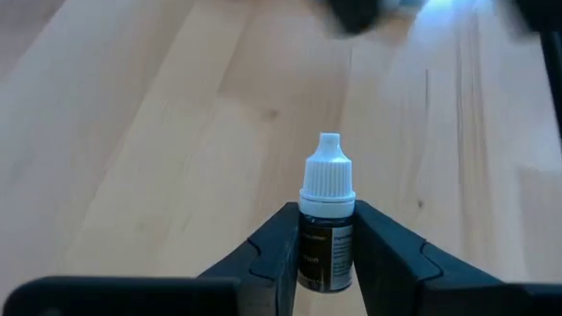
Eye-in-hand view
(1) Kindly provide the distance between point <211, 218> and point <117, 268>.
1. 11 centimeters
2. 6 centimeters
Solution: 2
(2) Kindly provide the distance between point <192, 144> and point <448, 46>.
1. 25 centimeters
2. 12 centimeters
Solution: 1
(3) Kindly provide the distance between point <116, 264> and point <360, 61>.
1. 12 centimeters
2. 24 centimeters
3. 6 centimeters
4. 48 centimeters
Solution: 2
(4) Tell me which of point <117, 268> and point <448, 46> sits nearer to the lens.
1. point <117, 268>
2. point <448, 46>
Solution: 1
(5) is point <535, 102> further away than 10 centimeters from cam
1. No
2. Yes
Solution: 2
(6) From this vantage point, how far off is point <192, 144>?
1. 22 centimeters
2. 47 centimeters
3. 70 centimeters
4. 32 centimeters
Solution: 1
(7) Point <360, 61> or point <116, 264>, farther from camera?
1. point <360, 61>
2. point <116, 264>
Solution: 1
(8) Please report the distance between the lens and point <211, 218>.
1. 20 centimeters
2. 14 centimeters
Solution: 1
